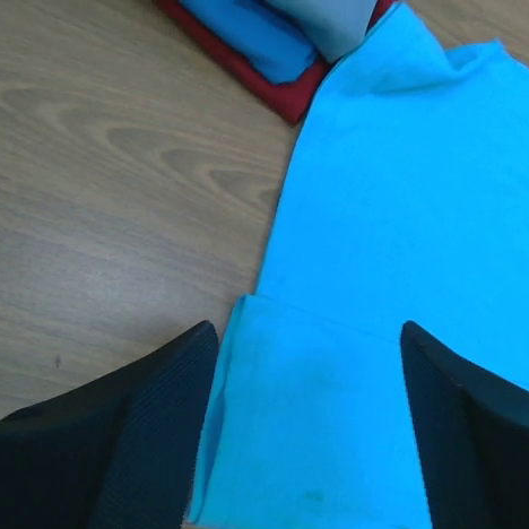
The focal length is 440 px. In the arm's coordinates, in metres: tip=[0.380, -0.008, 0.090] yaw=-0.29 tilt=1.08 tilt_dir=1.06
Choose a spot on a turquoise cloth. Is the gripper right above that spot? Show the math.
Turquoise cloth: at (461, 200)
Spot straight below the gripper: (255, 338)
Offset right in the picture ~ 0.128 m
Offset up in the picture ~ 0.085 m
Picture right, in the arm's axes = (cos(yaw), sin(yaw)) = (cos(-0.29), sin(-0.29)) = (0.958, -0.286)
Picture up, in the arm's axes = (-sin(yaw), cos(yaw)) = (0.286, 0.958)
Move = offset right * picture right + offset up * picture up = 0.128 * (0.958, -0.286) + 0.085 * (0.286, 0.958) = (0.147, 0.045) m
New position = tip + move = (0.380, -0.008) + (0.147, 0.045) = (0.527, 0.037) m
Length of the move = sqrt(0.147**2 + 0.045**2) = 0.154 m
Lined up (within 0.02 m)? 0.154 >= 0.02, so no
